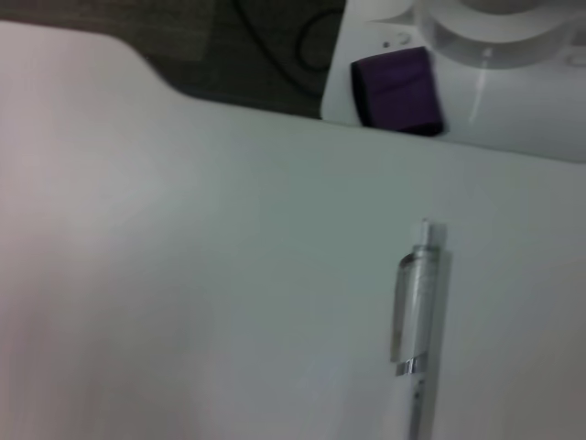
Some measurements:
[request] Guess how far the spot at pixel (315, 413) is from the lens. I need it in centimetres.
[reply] That's 25cm.
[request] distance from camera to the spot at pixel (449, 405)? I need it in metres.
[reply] The spot at pixel (449, 405) sits about 0.23m away.
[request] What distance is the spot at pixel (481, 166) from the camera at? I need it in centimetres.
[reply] The depth is 24cm.
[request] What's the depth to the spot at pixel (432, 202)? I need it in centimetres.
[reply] It's about 24cm away.
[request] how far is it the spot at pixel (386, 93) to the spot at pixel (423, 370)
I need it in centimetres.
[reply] Best guess: 62cm.
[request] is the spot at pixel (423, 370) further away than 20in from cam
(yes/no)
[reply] no
